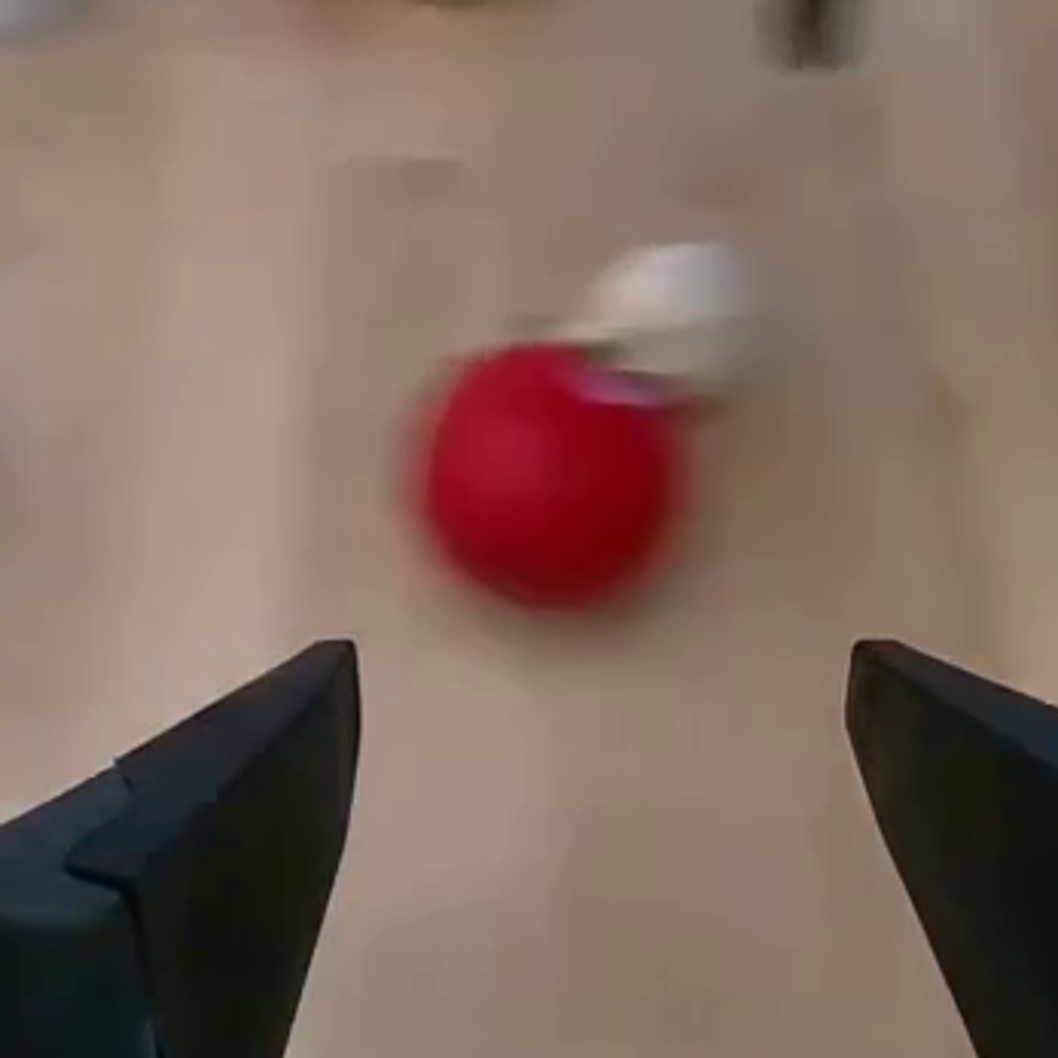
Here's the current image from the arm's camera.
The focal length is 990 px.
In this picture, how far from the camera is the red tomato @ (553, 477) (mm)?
~224mm

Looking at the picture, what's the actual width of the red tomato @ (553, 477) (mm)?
~64mm

